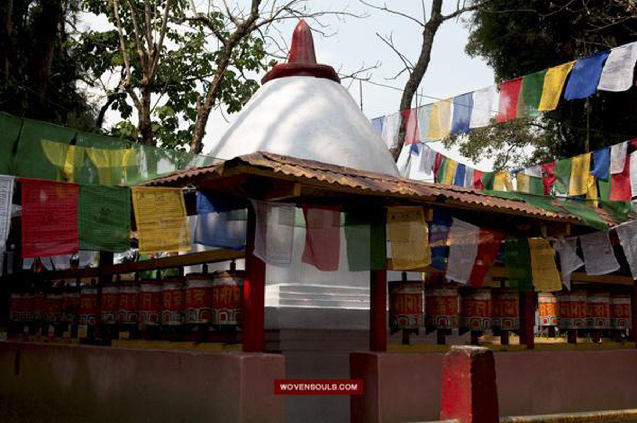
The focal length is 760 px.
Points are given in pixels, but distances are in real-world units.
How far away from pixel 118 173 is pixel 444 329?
173 inches

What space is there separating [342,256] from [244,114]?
9.36 feet

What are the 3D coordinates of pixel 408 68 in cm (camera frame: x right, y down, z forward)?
(203, -326, 1719)

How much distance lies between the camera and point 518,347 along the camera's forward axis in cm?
909

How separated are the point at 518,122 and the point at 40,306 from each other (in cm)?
1945

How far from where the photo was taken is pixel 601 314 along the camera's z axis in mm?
10727

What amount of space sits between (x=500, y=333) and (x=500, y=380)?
117cm

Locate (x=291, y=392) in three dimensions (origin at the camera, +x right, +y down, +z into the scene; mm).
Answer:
(-229, 1534, 6422)

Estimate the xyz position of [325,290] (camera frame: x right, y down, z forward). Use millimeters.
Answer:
(91, 999, 9508)

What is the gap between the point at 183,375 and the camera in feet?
23.3

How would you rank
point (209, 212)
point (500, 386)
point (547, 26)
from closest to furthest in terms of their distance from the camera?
point (209, 212)
point (500, 386)
point (547, 26)

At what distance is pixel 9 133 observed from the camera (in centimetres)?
858

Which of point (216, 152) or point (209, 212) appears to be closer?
point (209, 212)

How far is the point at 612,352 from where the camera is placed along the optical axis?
1012cm

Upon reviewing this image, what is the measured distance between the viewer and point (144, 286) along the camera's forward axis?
836 centimetres

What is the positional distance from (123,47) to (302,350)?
30.0ft

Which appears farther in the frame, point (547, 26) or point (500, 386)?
point (547, 26)

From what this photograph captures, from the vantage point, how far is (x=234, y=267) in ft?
25.8

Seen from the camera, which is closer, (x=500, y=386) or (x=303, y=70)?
(x=500, y=386)

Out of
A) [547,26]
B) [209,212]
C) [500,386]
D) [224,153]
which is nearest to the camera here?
[209,212]

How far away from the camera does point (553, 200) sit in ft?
31.5

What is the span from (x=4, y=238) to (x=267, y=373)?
2645 mm

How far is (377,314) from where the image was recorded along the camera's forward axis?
7.70 meters
